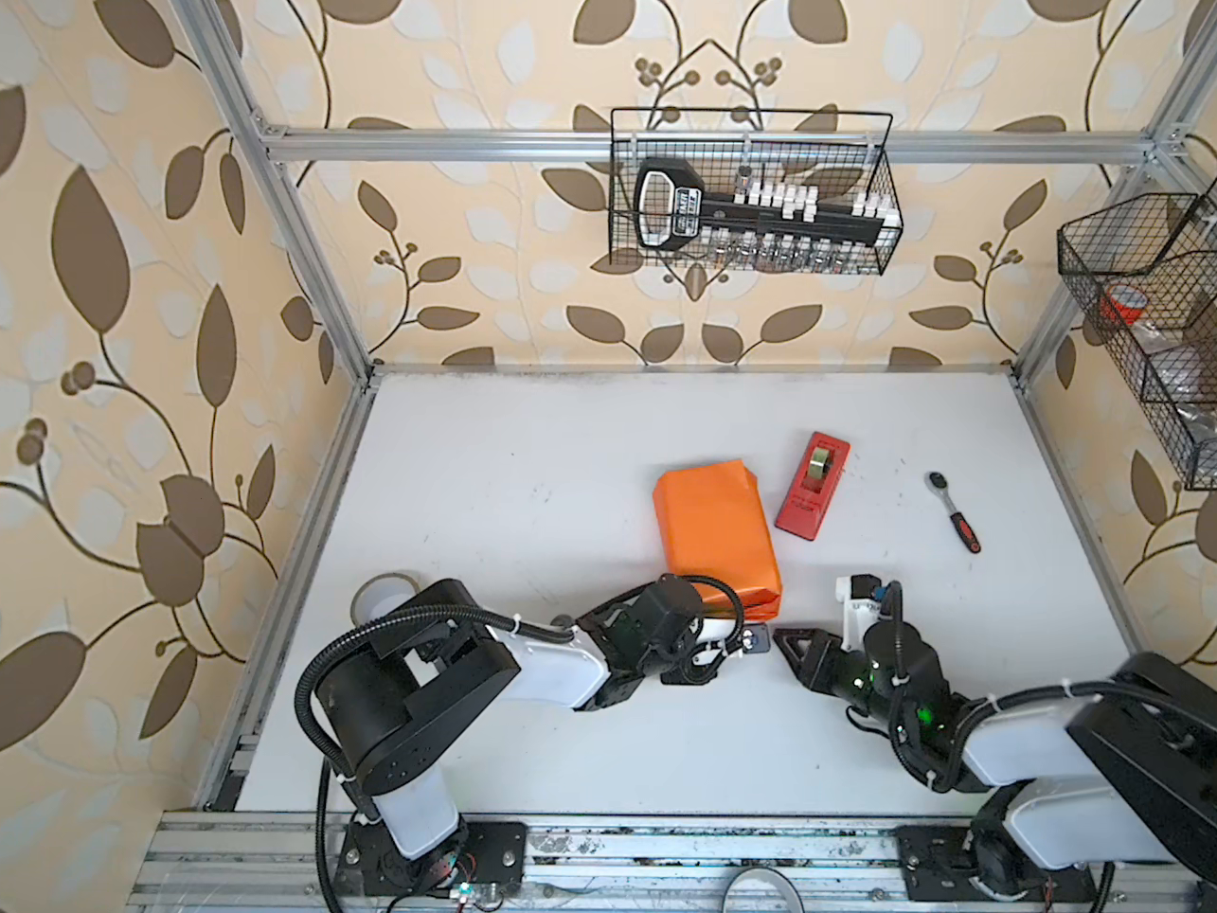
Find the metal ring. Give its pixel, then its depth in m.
(762, 910), 0.729 m
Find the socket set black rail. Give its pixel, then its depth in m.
(764, 223), 0.860 m
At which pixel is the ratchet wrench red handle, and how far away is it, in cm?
(937, 480), 106.1 cm
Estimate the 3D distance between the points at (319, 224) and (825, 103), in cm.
74.8
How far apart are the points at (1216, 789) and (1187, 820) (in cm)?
2.9
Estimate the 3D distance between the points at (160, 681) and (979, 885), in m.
0.918
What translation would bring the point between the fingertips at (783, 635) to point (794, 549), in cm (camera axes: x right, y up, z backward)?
3.9, 8.9, -12.5
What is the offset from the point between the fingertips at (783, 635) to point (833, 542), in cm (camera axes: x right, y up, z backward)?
9.6, 10.1, -12.0
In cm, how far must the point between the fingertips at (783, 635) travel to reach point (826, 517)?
22.0
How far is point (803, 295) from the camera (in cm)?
114.3
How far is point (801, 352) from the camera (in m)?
1.234
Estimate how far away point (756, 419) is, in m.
1.196
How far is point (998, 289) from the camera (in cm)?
111.7
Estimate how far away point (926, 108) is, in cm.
90.5
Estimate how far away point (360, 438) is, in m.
1.155
